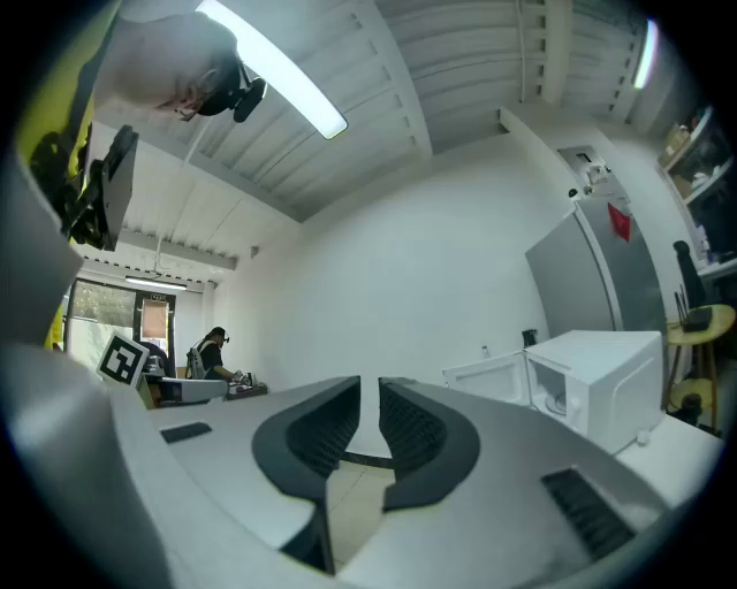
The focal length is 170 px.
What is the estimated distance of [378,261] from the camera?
4.854 feet

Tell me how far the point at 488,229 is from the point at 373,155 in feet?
4.393

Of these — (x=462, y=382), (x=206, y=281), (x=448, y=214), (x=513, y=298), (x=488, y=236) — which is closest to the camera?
(x=462, y=382)

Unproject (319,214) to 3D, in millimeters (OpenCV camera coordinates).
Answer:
(-591, -931, 1915)

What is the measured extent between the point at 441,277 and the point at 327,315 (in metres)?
1.054

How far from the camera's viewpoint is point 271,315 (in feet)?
6.550

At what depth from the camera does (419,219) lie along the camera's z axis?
138.2 cm

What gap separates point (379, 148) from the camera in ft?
4.838

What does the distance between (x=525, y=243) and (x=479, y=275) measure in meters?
0.447

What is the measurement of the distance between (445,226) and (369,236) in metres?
0.669

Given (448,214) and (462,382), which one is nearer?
(462,382)

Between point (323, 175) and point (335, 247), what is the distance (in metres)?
0.842

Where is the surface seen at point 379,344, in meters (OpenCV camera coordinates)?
(0.077, 0.406, 1.353)

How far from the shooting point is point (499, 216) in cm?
110.4

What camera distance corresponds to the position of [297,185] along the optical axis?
1709 millimetres

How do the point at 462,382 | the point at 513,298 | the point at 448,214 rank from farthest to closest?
1. the point at 448,214
2. the point at 513,298
3. the point at 462,382

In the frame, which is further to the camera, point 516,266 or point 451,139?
point 451,139

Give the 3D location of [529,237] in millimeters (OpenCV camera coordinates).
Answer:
(1174, -413, 991)

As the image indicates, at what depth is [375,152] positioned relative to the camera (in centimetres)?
150.6

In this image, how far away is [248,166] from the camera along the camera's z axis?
4.420 ft

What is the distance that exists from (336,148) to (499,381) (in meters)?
2.139

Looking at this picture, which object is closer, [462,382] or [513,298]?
[462,382]

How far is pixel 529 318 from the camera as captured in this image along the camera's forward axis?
929 millimetres
